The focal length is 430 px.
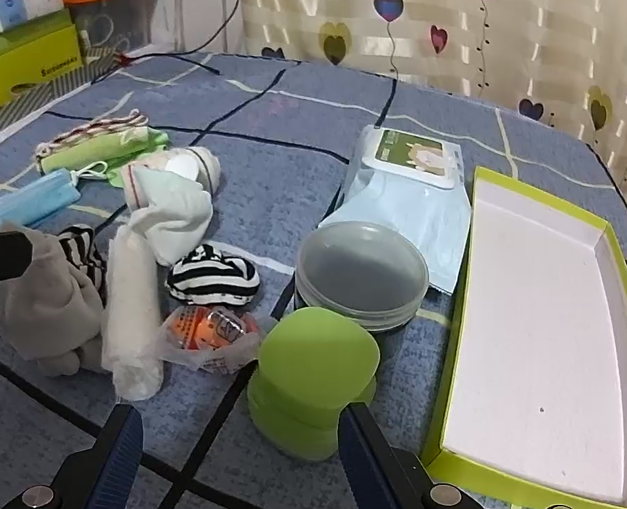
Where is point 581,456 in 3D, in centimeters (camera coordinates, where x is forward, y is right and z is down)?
(20.0, 17.1, 11.3)

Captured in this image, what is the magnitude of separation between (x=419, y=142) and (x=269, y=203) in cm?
13.1

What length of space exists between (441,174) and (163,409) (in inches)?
8.74

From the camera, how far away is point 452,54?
655 millimetres

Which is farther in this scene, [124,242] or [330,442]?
[124,242]

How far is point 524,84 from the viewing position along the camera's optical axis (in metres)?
0.616

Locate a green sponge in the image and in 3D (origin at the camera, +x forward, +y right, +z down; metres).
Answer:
[312,380], at (0.165, 0.000, 0.050)

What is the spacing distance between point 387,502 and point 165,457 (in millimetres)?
148

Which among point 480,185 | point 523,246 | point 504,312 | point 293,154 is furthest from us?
point 293,154

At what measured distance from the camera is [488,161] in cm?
45.6

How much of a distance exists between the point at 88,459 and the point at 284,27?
731 millimetres

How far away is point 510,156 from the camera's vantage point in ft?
1.579

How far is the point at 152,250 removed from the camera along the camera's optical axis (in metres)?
0.260

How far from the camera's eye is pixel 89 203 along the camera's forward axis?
0.335 meters

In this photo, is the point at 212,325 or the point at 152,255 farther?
the point at 152,255

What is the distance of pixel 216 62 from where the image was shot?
64.4 cm

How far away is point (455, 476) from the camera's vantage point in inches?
7.04

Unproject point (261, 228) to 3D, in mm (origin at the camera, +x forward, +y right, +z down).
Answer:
(323, -39, -20)
